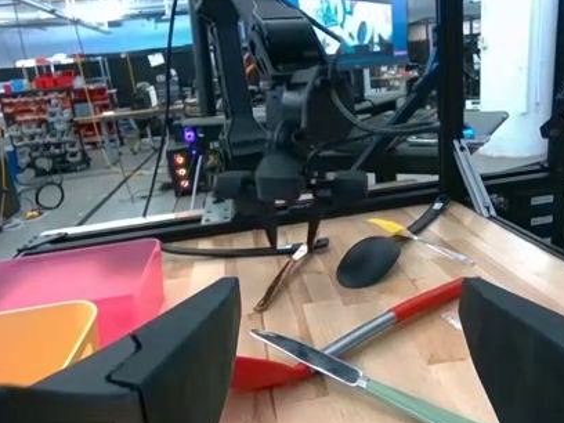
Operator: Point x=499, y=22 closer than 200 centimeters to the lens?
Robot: Nope.
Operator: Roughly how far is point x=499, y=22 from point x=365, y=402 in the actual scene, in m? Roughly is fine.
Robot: ~3.84 meters
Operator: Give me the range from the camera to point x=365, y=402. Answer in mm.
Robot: Estimated at 279 millimeters.
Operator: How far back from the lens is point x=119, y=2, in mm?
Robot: The depth is 4139 millimeters.
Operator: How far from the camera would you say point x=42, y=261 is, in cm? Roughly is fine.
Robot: Estimated at 49 centimeters.
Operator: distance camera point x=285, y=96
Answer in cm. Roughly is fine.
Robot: 46 centimeters from the camera.
